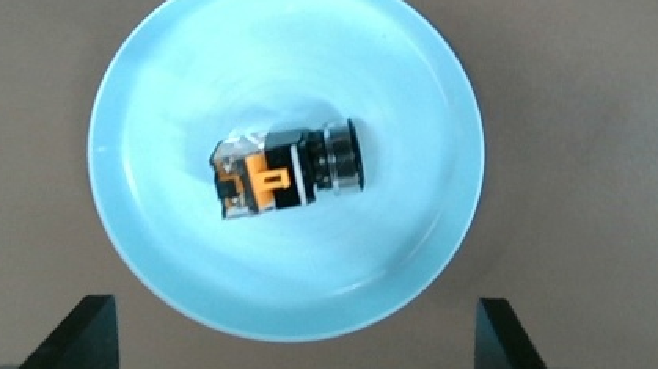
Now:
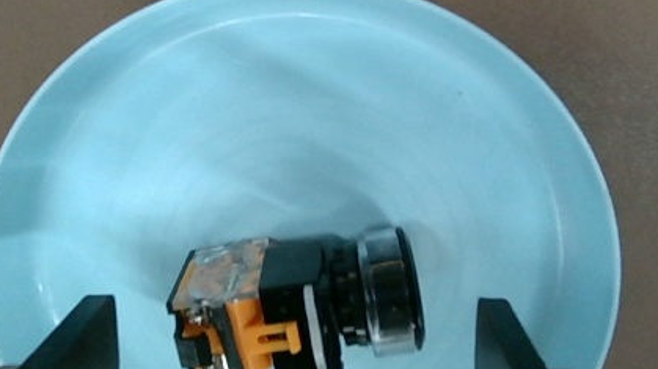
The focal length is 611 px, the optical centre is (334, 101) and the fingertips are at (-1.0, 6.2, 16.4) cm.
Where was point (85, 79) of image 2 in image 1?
[155, 31]
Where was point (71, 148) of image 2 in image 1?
[145, 75]
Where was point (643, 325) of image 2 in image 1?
[501, 181]
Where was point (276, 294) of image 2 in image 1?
[274, 152]
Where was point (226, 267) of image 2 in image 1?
[243, 143]
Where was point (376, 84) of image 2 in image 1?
[334, 32]
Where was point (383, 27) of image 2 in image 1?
out of view
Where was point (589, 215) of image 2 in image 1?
[466, 116]
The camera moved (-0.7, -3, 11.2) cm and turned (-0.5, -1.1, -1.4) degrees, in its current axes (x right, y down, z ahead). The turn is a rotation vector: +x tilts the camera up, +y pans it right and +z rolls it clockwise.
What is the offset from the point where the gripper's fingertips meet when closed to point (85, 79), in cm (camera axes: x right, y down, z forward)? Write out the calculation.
Match in image 1: (155, 31)
Lens distortion: small
Without the rotation = (155, 31) rotated by (0.5, 1.1, 1.4) degrees = (169, 22)
Disparity in x = 169 - 85 = 84 px
Pixels from centre = 169 - 334 = -165 px
Depth = (focal length * move right - pixels from centre * move ahead) / disparity = (611 * (-0.7) - (-165) * 11.2) / 84 = (-427.7 - (-1848)) / 84 = 1420.3 / 84 = 16.9 cm
Right of the camera = (x - centre x) * depth / focal length = (85 - 334) * 16.9 / 611 = -6.9 cm
Down from the camera = (y - centre y) * depth / focal length = (79 - 101) * 16.9 / 611 = -0.6 cm
From the fingertips = (right, down, depth) - fingertips = (-6.9, -0.6, 16.9) - (-1.0, 6.2, 16.4) = (-5.9, -6.8, 0.5) cm
Between the fingers? no
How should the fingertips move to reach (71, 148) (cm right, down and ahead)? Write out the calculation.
Match in image 1: (145, 75)
Lens distortion: small
Without the rotation = (145, 75) rotated by (0.5, 1.1, 1.4) degrees = (158, 65)
Disparity in x = 158 - 71 = 87 px
Pixels from centre = 158 - 334 = -176 px
Depth = (focal length * move right - pixels from centre * move ahead) / disparity = (611 * (-0.7) - (-176) * 11.2) / 87 = (-427.7 - (-1971.2)) / 87 = 1543.5 / 87 = 17.7 cm
Right of the camera = (x - centre x) * depth / focal length = (71 - 334) * 17.7 / 611 = -7.6 cm
Down from the camera = (y - centre y) * depth / focal length = (148 - 101) * 17.7 / 611 = 1.4 cm
From the fingertips = (right, down, depth) - fingertips = (-7.6, 1.4, 17.7) - (-1.0, 6.2, 16.4) = (-6.6, -4.8, 1.3) cm
Between the fingers? no
